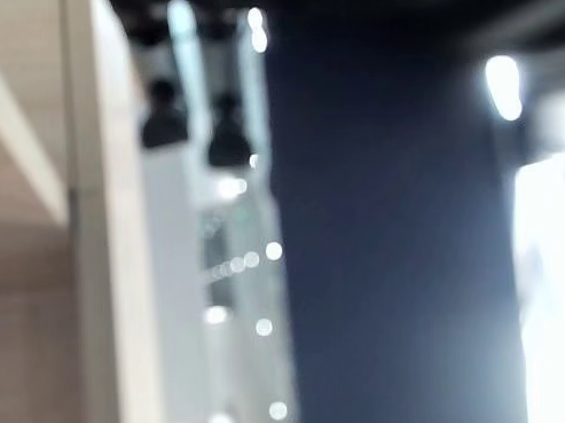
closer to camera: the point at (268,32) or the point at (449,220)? The point at (268,32).
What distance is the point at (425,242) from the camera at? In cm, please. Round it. 11 centimetres.
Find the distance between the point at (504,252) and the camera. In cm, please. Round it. 11 centimetres.
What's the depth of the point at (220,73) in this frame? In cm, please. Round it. 10 centimetres.
